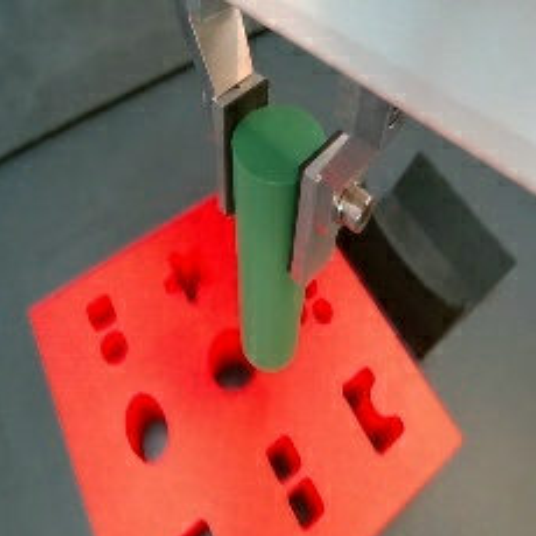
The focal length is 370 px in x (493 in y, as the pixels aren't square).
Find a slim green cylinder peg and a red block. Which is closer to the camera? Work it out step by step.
Slim green cylinder peg: pixel (271, 143), depth ≈ 12.4 cm
Red block: pixel (292, 474), depth ≈ 25.3 cm
Depths: 12.4 < 25.3
Closer to the camera: slim green cylinder peg
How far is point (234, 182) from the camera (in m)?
0.130
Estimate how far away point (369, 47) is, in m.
0.069
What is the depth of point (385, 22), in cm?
6.6
